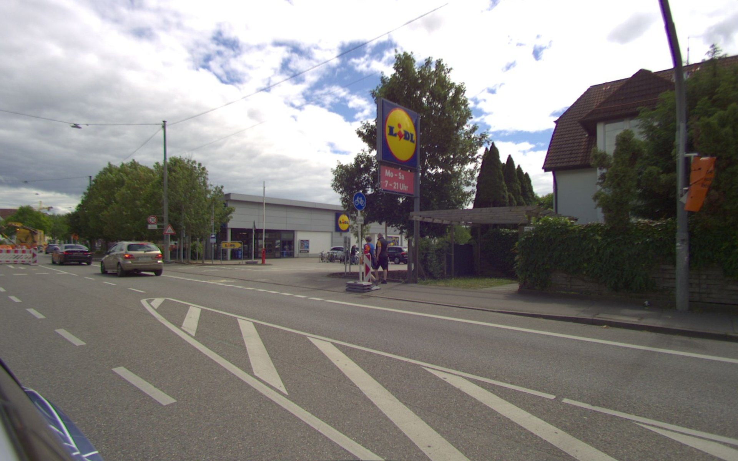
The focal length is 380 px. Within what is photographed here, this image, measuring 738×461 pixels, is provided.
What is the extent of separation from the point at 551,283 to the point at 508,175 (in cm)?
1042

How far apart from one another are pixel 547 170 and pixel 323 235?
111 feet

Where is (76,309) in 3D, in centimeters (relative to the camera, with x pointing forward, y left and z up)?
(815, 609, -165)

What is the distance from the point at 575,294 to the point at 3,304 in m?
14.0

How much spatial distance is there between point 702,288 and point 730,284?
1.53 ft

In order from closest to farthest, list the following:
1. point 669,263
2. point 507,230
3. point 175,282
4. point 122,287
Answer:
point 669,263 < point 122,287 < point 175,282 < point 507,230

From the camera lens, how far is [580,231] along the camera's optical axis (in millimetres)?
10154

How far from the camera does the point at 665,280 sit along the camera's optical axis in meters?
9.08

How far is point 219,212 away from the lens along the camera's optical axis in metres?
28.4

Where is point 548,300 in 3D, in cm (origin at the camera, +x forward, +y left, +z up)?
(974, -470, -176)

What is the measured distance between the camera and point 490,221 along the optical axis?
689 inches

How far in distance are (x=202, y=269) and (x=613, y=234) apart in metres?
19.7

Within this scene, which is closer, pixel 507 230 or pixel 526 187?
pixel 507 230

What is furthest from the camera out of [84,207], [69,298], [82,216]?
[84,207]

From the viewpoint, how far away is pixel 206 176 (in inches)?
1100

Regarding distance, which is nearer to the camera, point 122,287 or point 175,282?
point 122,287

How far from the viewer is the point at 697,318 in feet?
24.4

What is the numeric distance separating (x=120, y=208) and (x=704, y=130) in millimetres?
39200

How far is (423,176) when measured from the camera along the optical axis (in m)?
19.3

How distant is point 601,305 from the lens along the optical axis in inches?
346

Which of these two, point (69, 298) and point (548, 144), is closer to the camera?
point (69, 298)

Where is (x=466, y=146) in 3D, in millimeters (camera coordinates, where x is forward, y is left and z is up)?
(17780, -4793, 3713)

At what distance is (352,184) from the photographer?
65.6 ft
